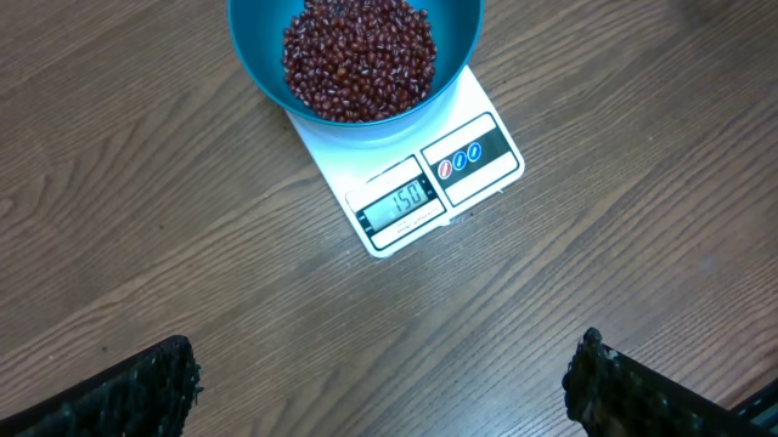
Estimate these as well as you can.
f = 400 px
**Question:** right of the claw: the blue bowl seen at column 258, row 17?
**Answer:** nope

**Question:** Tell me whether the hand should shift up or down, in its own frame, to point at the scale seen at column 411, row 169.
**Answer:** down

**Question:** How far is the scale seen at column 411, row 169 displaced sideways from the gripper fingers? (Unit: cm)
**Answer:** right: 1.8 cm

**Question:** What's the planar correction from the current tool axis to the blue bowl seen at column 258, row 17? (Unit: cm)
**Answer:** left: 9.6 cm, up: 7.9 cm

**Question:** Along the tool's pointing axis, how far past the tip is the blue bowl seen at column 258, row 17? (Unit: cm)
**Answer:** around 25.0 cm

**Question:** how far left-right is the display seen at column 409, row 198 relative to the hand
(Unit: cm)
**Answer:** right: 1.6 cm

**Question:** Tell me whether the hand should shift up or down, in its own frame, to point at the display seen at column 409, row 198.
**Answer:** down

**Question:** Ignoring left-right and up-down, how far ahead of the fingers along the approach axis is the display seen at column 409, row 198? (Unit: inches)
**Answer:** around 9.3 in

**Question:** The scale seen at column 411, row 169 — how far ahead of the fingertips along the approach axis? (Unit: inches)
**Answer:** around 9.6 in

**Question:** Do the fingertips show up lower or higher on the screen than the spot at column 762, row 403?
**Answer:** higher

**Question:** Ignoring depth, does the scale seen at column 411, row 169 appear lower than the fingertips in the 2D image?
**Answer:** nope

